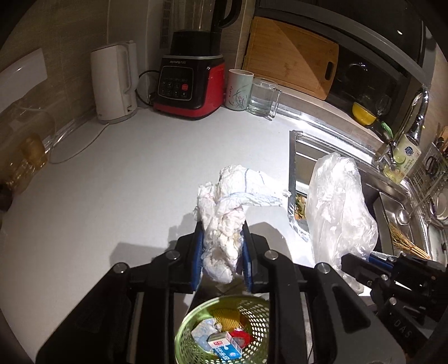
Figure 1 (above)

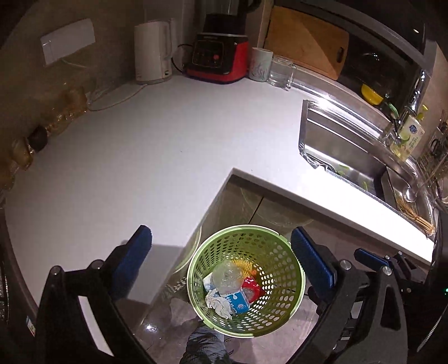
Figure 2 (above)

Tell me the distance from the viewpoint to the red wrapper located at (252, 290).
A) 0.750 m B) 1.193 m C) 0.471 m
C
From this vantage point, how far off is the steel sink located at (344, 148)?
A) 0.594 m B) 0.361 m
A
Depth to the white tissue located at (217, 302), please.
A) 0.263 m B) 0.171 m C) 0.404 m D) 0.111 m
C
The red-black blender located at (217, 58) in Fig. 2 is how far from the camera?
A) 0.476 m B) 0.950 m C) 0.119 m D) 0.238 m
A
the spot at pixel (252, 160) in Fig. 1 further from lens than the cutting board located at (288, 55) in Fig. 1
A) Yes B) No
B
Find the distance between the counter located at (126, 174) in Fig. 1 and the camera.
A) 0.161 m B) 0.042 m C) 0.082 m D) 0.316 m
D
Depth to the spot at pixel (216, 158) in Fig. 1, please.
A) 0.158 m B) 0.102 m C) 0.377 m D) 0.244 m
C
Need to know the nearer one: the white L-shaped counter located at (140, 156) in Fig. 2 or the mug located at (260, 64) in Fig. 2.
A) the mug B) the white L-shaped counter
B
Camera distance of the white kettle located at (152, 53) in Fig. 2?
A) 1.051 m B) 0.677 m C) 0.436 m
C
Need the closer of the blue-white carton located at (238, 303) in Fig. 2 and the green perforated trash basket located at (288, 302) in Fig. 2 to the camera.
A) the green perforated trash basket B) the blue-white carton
A
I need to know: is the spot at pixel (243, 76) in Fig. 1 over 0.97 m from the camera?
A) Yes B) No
B
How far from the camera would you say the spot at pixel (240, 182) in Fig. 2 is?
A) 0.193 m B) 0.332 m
B
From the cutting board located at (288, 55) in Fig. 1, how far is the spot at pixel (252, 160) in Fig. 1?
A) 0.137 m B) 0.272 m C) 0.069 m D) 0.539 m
D
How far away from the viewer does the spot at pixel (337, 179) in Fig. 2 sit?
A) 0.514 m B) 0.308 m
B
